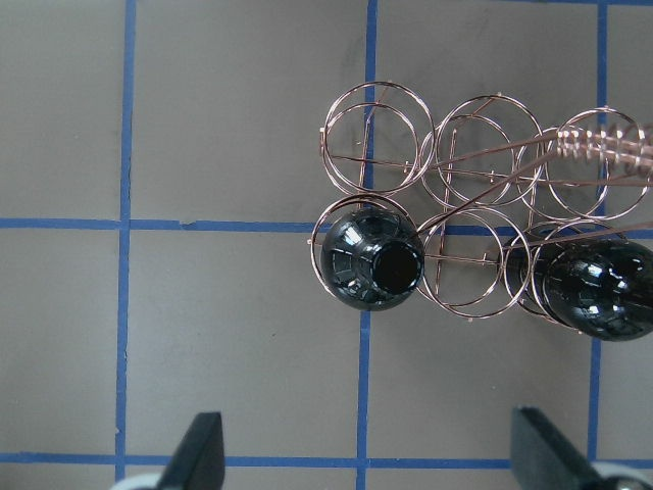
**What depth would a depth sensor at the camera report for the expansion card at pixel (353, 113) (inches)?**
I can't tell, because I don't see any expansion card.

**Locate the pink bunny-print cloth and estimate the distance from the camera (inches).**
The camera can't see the pink bunny-print cloth from here.

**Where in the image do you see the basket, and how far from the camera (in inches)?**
(468, 184), 18.7 inches

